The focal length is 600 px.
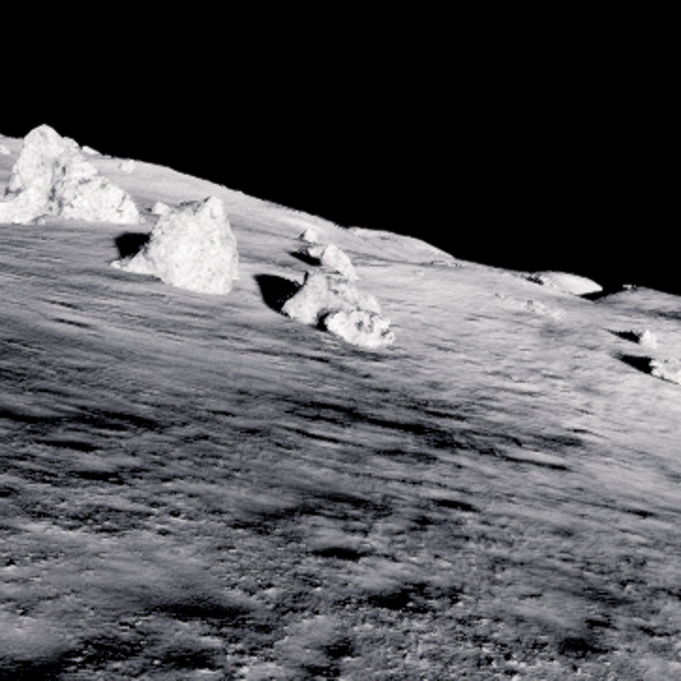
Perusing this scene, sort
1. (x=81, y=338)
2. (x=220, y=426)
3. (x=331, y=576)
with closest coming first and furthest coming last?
(x=331, y=576) → (x=220, y=426) → (x=81, y=338)

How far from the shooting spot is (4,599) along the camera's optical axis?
17.5ft

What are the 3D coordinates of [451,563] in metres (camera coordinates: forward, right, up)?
(8.39, 1.54, -3.00)

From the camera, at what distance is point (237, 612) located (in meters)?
5.98

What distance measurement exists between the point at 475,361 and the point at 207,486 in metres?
23.9

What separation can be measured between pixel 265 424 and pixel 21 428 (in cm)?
483

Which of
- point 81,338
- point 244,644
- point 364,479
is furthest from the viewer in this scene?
point 81,338

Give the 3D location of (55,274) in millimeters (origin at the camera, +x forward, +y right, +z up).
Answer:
(25647, -11604, 2813)

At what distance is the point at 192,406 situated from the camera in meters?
12.9

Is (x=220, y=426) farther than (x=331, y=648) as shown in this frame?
Yes

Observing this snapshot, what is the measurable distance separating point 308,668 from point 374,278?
4115cm

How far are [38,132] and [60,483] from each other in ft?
175

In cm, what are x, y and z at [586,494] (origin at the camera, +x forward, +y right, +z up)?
(1419, 587, -361)

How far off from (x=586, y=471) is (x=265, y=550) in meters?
12.2

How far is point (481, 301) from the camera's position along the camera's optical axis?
1824 inches

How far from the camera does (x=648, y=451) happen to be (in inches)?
917

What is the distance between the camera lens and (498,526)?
10445mm

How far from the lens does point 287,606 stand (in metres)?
6.31

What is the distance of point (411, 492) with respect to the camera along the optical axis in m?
11.1

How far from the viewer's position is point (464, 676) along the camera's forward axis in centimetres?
590

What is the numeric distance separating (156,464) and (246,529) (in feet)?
6.95

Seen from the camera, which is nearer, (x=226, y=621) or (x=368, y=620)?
(x=226, y=621)

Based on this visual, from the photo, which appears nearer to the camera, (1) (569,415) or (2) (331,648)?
(2) (331,648)
